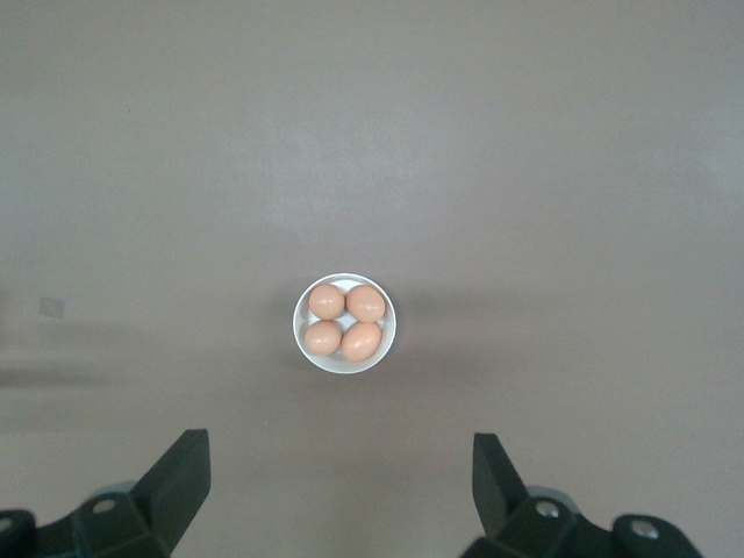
Could you work out how far sideways the hand has to go to line up with the bowl @ (x=334, y=363)? Tell me briefly.
Answer:
Close to 3.4 cm to the left.
How far to the left or right of where the gripper is pointing is the top egg @ (x=327, y=302)? Tell me briefly.
Answer:
I'd say 4.0 cm to the left.
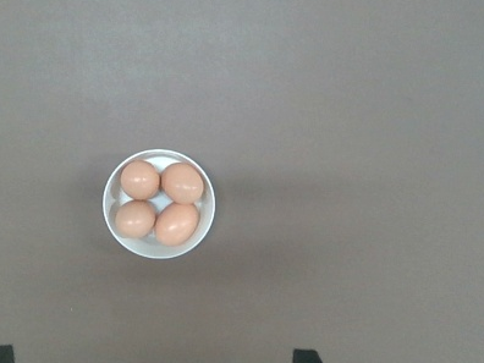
Could you work out how far sideways the hand has to go to line up with the top egg @ (x=138, y=175)? Tell me briefly.
Answer:
Close to 3.8 cm to the left.
How far to the left or right of where the gripper is pointing is the bowl @ (x=146, y=247)? Tell me briefly.
Answer:
I'd say 3.3 cm to the left.
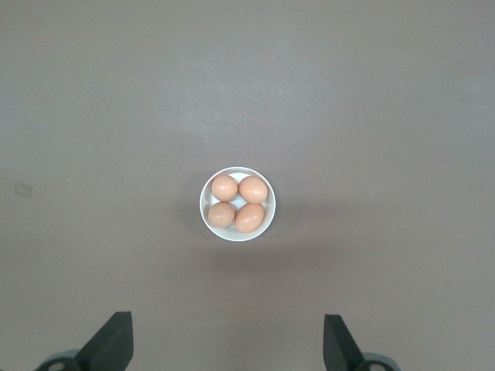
Could you work out how far sideways the hand has to go to line up with the bowl @ (x=230, y=233)? Tell me briefly.
Answer:
Close to 2.1 cm to the left.
How far to the left or right of where the gripper is pointing is the top egg @ (x=253, y=189)? Tell me briefly.
Answer:
I'd say 1.5 cm to the right.
